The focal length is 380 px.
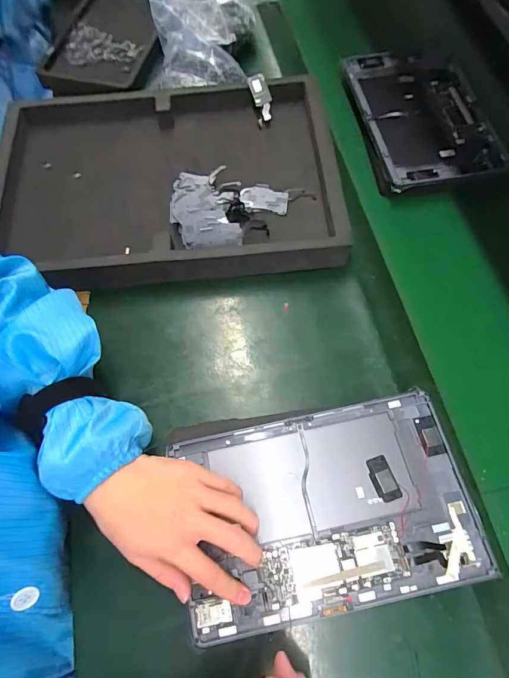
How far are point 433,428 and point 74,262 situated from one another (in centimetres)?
41.1

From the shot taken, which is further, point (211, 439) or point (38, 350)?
point (211, 439)

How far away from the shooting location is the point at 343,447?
34.5 cm

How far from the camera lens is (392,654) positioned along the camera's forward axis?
0.28 meters

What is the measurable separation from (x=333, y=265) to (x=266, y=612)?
367mm

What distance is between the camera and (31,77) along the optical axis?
778 mm

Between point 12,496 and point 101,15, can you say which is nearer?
point 12,496

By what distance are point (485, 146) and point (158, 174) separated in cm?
44.4

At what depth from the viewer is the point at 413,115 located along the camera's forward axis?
1.812 ft

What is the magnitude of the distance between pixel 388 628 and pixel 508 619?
102 millimetres

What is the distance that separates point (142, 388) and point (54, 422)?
11.6cm

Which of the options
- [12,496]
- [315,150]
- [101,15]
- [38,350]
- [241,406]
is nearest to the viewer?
[12,496]

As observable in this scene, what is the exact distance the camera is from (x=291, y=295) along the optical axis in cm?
45.2

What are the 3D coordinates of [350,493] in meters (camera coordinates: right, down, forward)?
(0.086, 0.144, 0.327)

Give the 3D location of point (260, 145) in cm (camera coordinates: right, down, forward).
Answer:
(0.6, -25.2, 55.0)

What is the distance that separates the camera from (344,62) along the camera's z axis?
621 millimetres

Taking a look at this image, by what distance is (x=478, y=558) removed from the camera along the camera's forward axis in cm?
29.6

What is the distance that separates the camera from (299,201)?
499 millimetres

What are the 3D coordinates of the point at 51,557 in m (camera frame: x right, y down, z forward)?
(-0.166, 0.181, 0.283)

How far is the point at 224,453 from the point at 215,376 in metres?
0.09

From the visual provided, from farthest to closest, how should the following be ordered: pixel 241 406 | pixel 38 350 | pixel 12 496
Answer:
pixel 241 406
pixel 38 350
pixel 12 496

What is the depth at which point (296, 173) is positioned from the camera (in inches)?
20.19

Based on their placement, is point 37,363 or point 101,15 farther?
point 101,15
